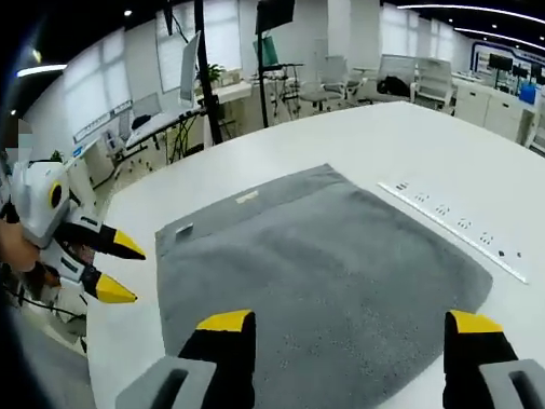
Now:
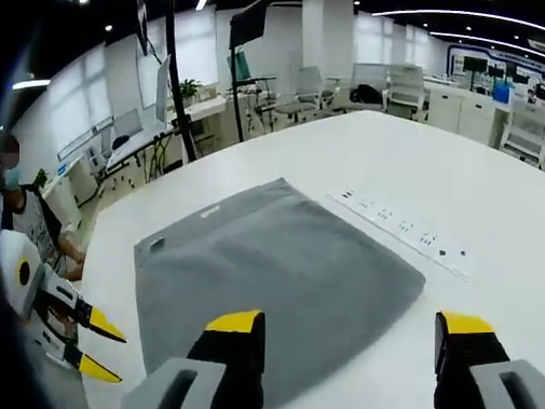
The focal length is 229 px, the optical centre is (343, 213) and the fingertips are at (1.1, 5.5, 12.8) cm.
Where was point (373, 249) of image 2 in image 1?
[439, 246]
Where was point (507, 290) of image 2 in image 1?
out of view
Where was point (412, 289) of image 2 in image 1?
[479, 291]
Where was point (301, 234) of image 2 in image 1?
[357, 226]
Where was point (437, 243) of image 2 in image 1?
[495, 243]
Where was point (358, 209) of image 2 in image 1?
[415, 203]
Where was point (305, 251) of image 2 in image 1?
[364, 245]
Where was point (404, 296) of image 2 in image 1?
[472, 298]
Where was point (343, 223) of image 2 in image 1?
[404, 217]
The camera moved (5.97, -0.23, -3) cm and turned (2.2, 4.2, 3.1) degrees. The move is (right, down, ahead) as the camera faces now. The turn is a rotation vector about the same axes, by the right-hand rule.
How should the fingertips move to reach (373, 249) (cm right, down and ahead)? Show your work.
In image 1: (439, 246)
Lens distortion: too large to triangulate
Estimated depth ~ 31.0 cm
Right of the camera = (x - centre x) * depth / focal length = (373 - 343) * 31.0 / 229 = 4.1 cm
Down from the camera = (y - centre y) * depth / focal length = (249 - 213) * 31.0 / 229 = 4.9 cm
Offset = (right, down, depth) - fingertips = (4.1, 4.9, 31.0) - (1.1, 5.5, 12.8) = (3.0, -0.6, 18.2) cm
Would the fingertips close on that exact spot? no
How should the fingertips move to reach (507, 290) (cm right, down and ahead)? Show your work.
In image 1: out of view, so can't triangulate
Estimated depth ~ 23.7 cm
Right of the camera ~ 22.1 cm
Down from the camera ~ 10.4 cm
Offset = (right, down, depth) - fingertips = (22.1, 10.4, 23.7) - (1.1, 5.5, 12.8) = (21.0, 4.9, 10.9) cm
Would the fingertips close on that exact spot? no
